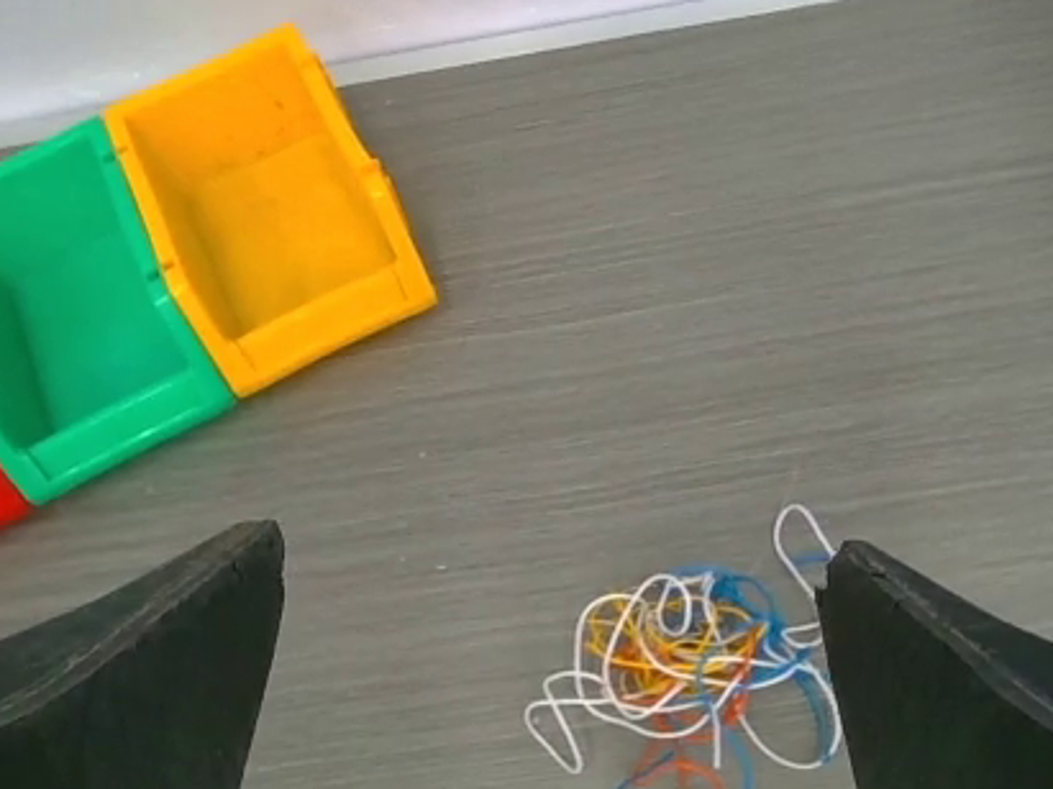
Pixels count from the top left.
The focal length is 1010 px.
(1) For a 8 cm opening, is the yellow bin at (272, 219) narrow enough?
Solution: nope
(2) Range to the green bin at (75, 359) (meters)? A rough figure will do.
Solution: 0.58
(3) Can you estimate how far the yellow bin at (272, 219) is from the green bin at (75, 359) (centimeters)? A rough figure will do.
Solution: 14
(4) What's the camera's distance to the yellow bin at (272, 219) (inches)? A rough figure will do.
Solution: 24
